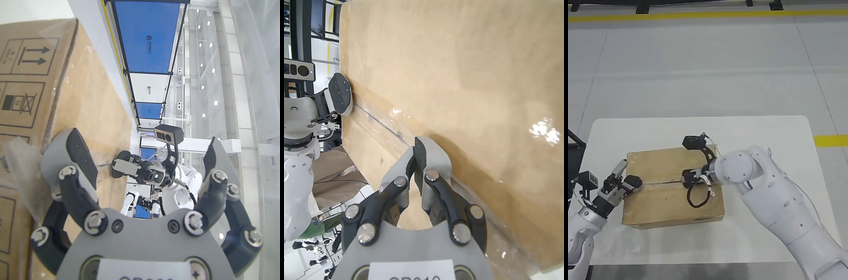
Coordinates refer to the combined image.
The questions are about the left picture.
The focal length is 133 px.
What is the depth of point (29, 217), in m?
0.07
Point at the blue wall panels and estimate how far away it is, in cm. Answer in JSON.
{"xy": [149, 41], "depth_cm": 231.0}
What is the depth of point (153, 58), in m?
2.64
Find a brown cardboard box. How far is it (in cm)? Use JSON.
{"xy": [84, 103], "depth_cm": 12.5}
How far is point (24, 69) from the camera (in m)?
0.09
